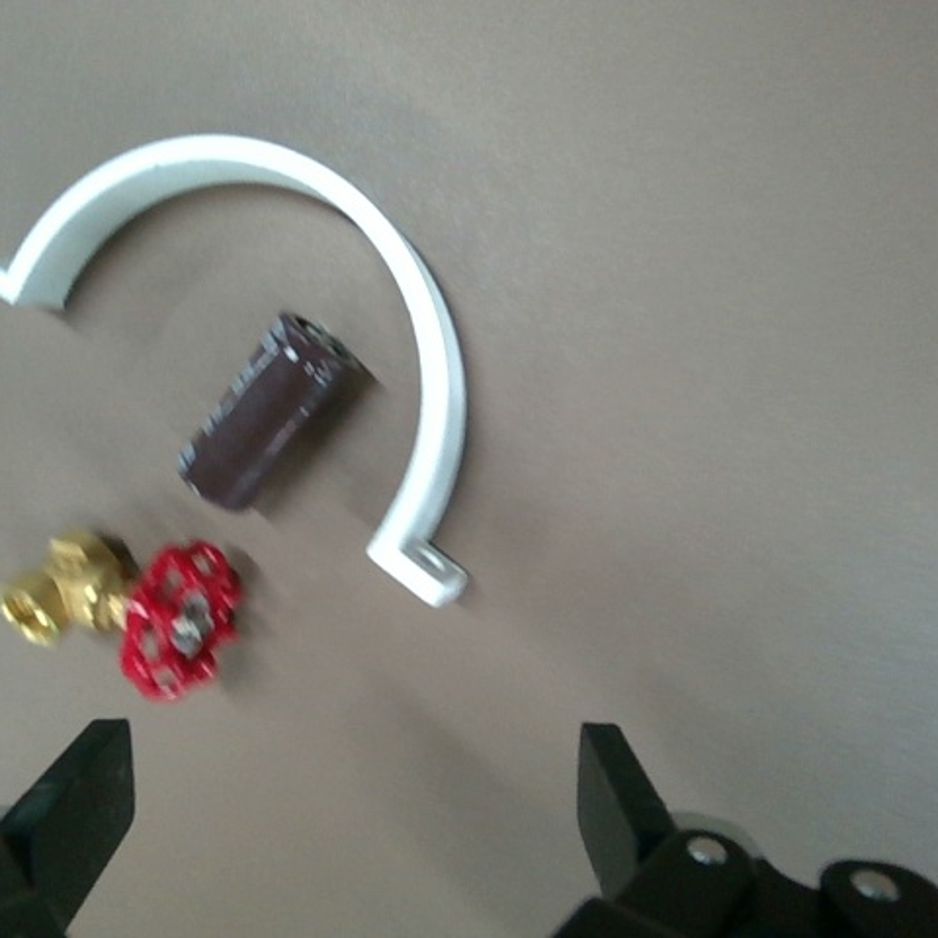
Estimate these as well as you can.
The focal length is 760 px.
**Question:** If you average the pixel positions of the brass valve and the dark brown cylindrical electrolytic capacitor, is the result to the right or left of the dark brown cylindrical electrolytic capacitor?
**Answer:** left

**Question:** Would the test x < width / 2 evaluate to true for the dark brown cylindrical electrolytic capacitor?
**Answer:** yes

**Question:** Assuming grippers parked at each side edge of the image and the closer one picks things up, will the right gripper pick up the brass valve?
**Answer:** no

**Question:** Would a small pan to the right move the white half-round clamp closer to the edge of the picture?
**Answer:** yes

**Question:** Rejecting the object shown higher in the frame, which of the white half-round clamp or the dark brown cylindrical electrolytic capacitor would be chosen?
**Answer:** the dark brown cylindrical electrolytic capacitor

